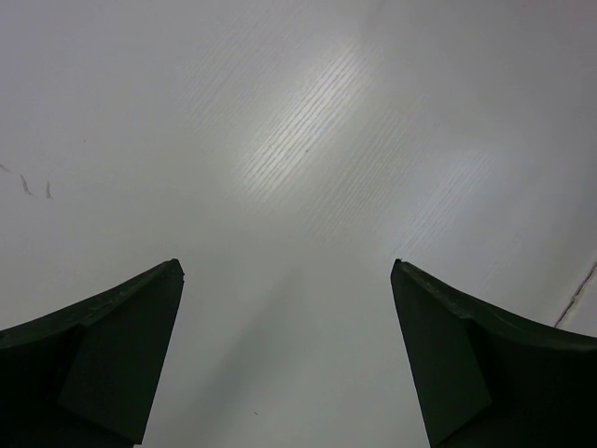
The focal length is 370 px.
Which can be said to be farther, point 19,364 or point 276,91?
point 276,91

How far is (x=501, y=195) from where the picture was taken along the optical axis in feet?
1.203

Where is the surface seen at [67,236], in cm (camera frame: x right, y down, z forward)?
(-19.3, 1.0, 29.8)

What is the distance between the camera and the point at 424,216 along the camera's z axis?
35.3cm

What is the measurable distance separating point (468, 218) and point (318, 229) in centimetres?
15.3

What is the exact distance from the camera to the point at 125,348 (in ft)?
0.336

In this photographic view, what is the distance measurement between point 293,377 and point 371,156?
21.7 centimetres

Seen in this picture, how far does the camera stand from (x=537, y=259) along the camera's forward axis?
0.376 metres

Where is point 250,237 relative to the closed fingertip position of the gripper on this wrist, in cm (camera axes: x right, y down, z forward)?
(-3.9, -0.7, 17.5)

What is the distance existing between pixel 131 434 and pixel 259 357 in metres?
0.229

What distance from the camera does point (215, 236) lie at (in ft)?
1.048

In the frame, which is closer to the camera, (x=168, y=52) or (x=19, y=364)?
(x=19, y=364)

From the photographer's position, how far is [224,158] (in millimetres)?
319

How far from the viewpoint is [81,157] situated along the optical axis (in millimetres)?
299

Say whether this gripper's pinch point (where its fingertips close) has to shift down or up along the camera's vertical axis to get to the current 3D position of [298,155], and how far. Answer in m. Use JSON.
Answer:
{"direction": "up", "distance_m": 0.081}

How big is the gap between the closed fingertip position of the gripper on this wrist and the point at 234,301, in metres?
0.189

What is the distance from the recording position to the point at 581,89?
1.248ft

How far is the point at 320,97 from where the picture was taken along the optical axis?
0.332 metres

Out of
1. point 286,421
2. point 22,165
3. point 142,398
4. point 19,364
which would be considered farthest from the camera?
point 286,421

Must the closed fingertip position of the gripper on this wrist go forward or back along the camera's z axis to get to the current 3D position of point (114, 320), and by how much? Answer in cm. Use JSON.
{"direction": "back", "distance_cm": 5.3}

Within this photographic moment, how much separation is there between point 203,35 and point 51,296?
25.4cm

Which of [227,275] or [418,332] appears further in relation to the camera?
[227,275]

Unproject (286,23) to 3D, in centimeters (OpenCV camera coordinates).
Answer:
(-1.4, -18.0, 32.6)

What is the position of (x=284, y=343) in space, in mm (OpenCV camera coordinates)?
(-16, 108, 332)

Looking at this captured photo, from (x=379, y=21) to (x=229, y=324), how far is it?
1.018 ft

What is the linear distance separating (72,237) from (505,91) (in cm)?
42.5

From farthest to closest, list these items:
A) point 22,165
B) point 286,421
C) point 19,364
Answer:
point 286,421 > point 22,165 > point 19,364
